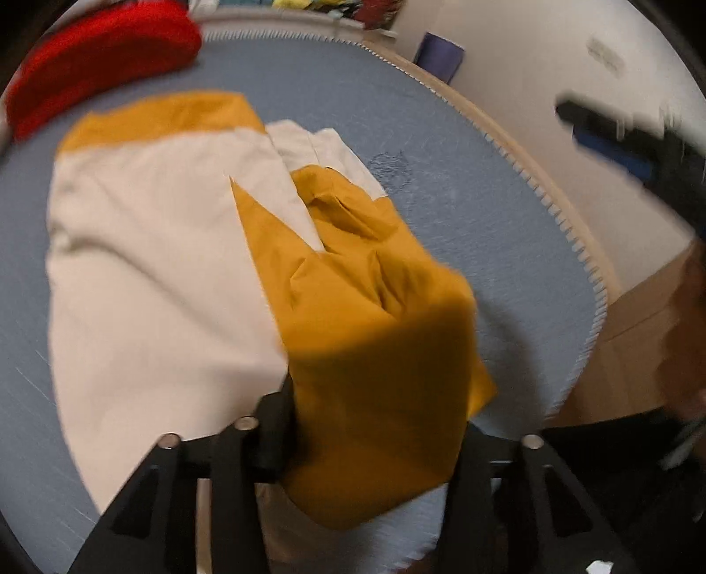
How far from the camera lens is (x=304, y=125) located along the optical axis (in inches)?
15.81

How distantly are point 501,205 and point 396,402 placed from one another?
0.555 metres

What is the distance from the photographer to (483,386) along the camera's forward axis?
27.3 cm

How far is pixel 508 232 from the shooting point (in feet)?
1.444

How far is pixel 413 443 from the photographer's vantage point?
6.6 centimetres

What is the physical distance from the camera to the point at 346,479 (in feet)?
0.244

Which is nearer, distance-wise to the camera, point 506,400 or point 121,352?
point 121,352

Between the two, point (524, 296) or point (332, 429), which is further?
point (524, 296)

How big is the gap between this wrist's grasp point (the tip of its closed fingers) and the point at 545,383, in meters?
0.353

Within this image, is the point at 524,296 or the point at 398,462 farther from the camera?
the point at 524,296

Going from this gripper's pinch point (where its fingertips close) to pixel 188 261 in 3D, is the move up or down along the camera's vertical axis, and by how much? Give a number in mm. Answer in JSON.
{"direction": "up", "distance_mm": 57}

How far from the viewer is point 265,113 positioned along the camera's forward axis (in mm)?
395

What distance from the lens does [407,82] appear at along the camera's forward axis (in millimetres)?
740

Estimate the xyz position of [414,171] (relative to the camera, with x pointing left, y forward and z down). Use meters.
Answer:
(-0.109, 0.425, -0.220)

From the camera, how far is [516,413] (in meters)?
0.277

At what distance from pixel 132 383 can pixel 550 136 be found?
135.1cm

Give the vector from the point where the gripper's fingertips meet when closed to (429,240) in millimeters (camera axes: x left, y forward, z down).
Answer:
(-106, 220, -113)

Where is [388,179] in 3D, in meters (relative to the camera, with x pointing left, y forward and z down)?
(-0.057, 0.389, -0.184)

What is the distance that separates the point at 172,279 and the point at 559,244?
0.738m

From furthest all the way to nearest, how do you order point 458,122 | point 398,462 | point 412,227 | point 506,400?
1. point 458,122
2. point 412,227
3. point 506,400
4. point 398,462

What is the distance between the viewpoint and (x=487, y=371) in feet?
0.939

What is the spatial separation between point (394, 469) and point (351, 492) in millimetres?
19

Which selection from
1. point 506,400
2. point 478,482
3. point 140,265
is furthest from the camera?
point 506,400

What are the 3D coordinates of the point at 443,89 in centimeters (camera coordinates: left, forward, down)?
(-33.1, 72.6, -75.7)

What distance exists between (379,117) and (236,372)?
1.906 feet

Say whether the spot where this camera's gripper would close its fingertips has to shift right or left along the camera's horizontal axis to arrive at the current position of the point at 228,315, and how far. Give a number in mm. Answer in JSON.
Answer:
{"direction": "left", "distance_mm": 69}

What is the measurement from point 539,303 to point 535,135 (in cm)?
95.1
